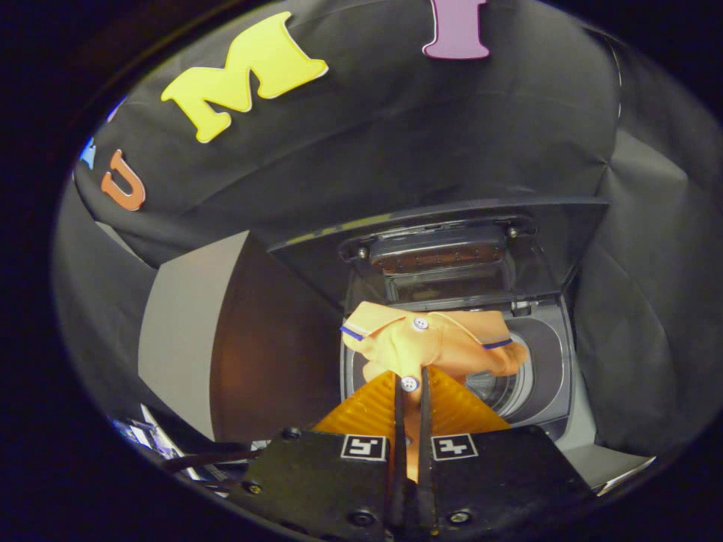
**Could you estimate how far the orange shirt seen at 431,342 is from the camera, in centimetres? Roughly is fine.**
The orange shirt seen at 431,342 sits about 14 cm away.

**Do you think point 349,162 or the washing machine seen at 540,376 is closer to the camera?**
The washing machine seen at 540,376, it seems.

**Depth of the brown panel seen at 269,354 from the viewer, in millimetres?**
It's about 307 mm away.

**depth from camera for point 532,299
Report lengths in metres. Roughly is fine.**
0.30 m from the camera.

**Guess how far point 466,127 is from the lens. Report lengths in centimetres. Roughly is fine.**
Somewhere near 43 cm.

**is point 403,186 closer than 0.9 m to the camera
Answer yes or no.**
yes

